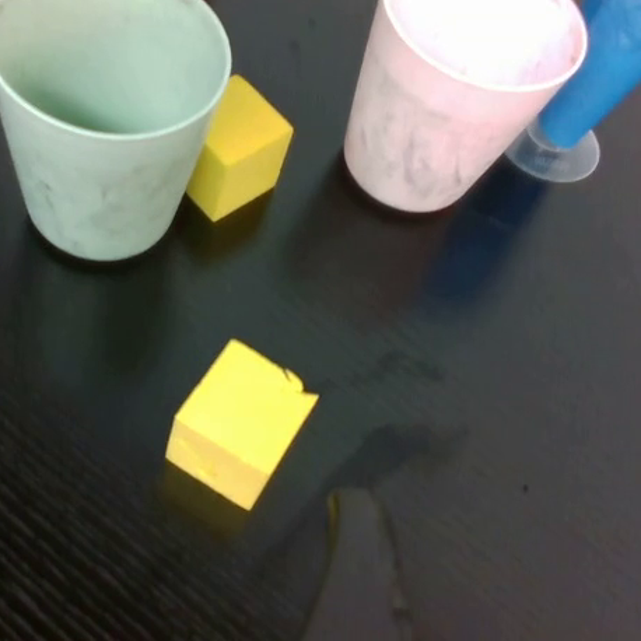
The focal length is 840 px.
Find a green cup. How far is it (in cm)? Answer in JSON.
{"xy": [107, 109], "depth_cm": 35.0}
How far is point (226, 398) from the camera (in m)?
0.279
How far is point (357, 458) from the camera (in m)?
0.323
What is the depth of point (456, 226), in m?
0.389
